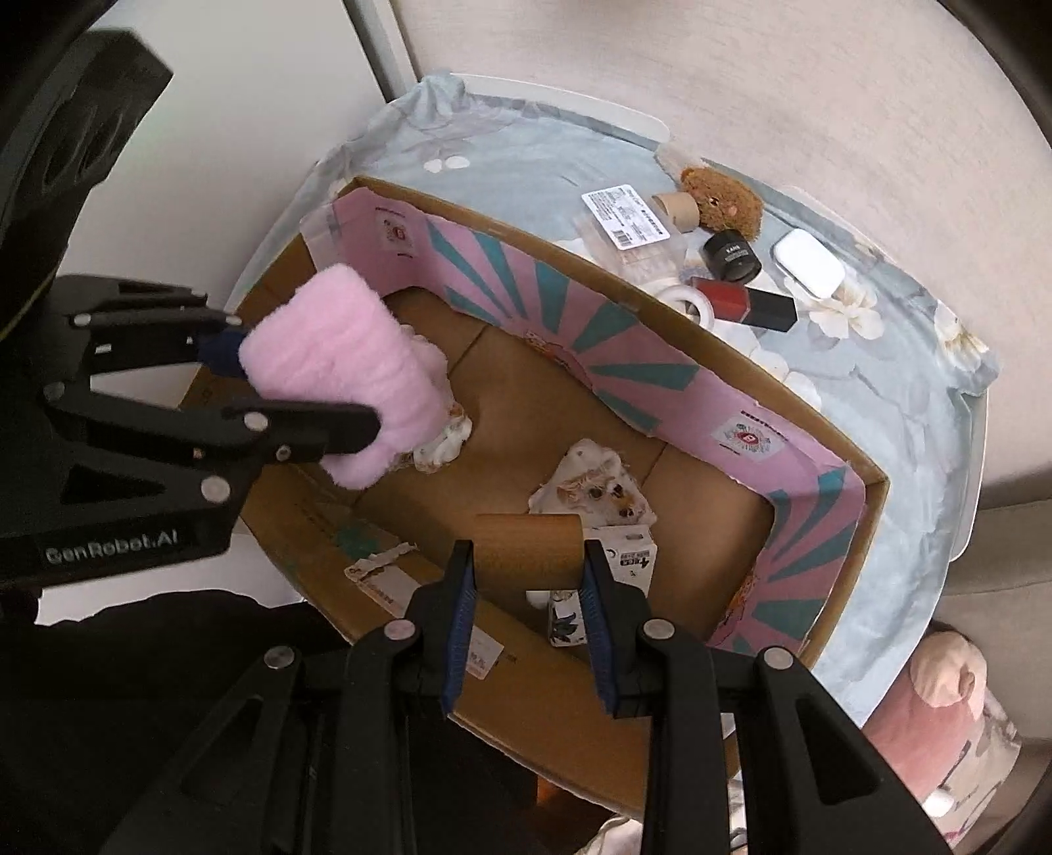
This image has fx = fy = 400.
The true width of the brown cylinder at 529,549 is 1.2in.
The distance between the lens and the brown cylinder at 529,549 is 4.4in.
